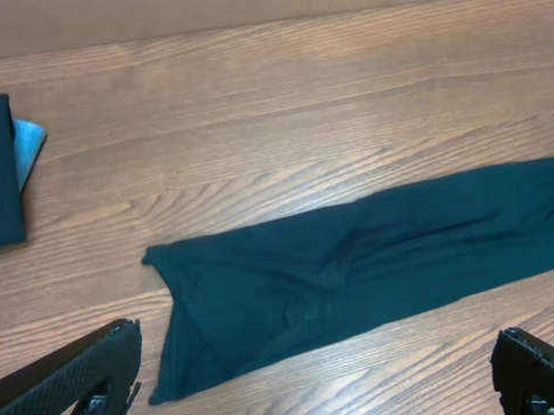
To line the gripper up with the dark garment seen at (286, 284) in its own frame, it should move 4.2 cm left and 22.2 cm down.
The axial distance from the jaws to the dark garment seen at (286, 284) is 31.2 cm.
